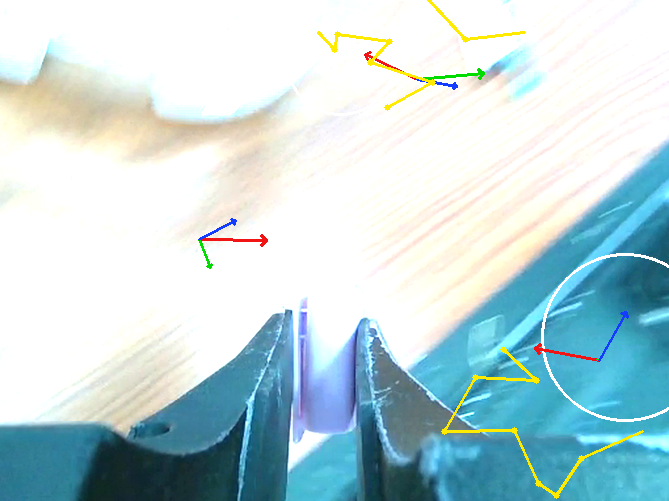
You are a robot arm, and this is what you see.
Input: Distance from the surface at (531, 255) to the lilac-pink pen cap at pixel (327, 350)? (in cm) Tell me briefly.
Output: roughly 22.4 centimeters
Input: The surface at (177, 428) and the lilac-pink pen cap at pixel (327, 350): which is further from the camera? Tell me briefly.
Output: That's the lilac-pink pen cap at pixel (327, 350).
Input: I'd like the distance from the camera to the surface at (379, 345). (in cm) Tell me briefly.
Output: Maybe 11.8 centimeters.
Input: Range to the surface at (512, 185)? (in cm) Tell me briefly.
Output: About 31.8 centimeters from the camera.
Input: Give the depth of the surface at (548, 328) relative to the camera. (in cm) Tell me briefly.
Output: 31.0 centimeters, roughly.
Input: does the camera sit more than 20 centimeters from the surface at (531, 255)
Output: Yep.
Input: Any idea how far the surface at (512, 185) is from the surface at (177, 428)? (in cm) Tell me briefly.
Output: About 28.6 centimeters.
